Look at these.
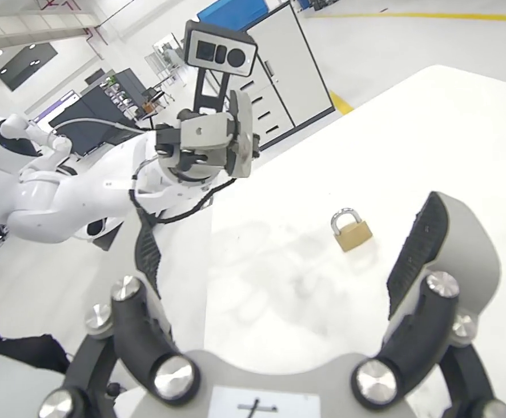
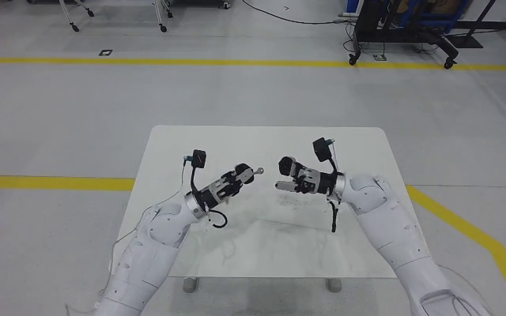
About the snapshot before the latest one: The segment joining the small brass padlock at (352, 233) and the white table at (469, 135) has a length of 9.4 in.
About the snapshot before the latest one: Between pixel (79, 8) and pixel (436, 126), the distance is 323.1 in.
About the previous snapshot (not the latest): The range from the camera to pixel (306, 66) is 80.3 in.
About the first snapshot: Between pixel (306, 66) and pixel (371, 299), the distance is 84.1 in.
